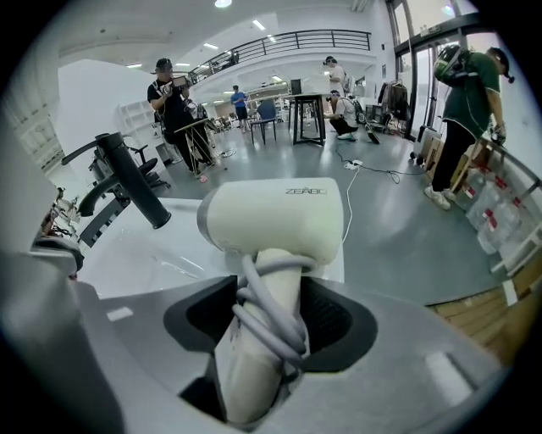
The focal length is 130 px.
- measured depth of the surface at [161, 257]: 16.1 cm
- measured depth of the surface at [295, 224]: 7.6 cm
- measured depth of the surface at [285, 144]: 195.5 cm
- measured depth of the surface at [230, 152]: 214.8 cm
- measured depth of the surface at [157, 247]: 17.3 cm
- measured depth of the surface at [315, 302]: 6.9 cm
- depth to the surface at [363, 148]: 149.1 cm
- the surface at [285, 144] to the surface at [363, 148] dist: 120.9 cm
